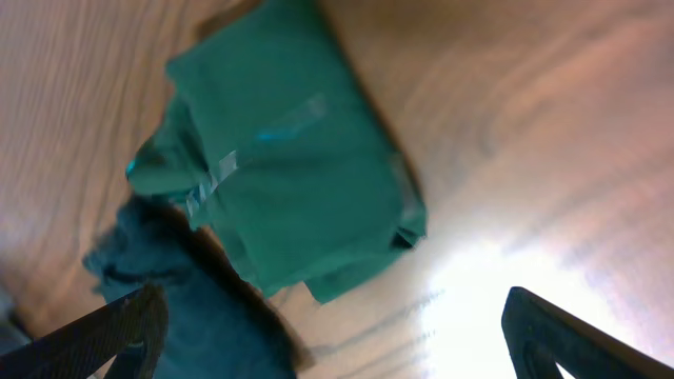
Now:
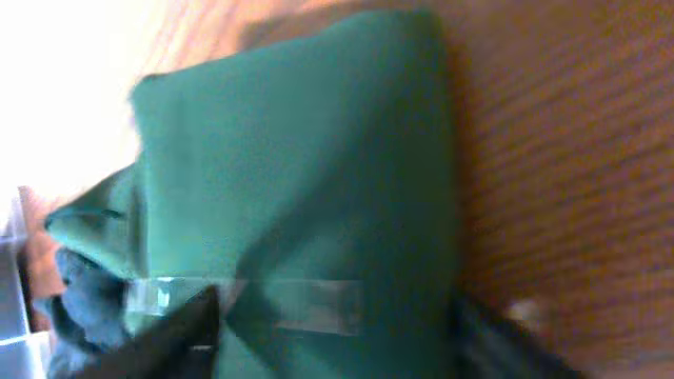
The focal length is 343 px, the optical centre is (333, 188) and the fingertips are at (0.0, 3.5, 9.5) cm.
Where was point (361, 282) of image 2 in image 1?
[322, 93]
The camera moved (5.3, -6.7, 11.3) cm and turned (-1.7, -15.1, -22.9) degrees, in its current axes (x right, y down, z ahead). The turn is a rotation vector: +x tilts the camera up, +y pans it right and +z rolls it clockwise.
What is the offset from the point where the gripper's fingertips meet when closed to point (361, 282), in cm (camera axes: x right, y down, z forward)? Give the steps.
In image 1: (322, 93)
Lens distortion: small
Without the rotation = (322, 93) rotated by (1.7, 15.1, 22.9) degrees = (454, 100)
Shift in y = 100 − 282 = -182 px
Pixels from centre = 100 − 188 = -88 px
Depth = (focal length × move down − pixels from centre × move ahead) / shift = (343 × (-6.7) − (-88) × 11.3) / (-182) = (-2298.1 − (-994.4)) / (-182) = -1303.7 / (-182) = 7.2 cm
Right of the camera = (x − centre x) × depth / focal length = (361 − 333) × 7.2 / 343 = 0.6 cm
Down from the camera = (y − centre y) × depth / focal length = (282 − 188) × 7.2 / 343 = 2.0 cm
Offset = (right, down, depth) − fingertips = (0.6, 2.0, 7.2) − (0.0, 3.5, 9.5) = (0.6, -1.5, -2.3) cm
Is that point where the fingertips would close? no
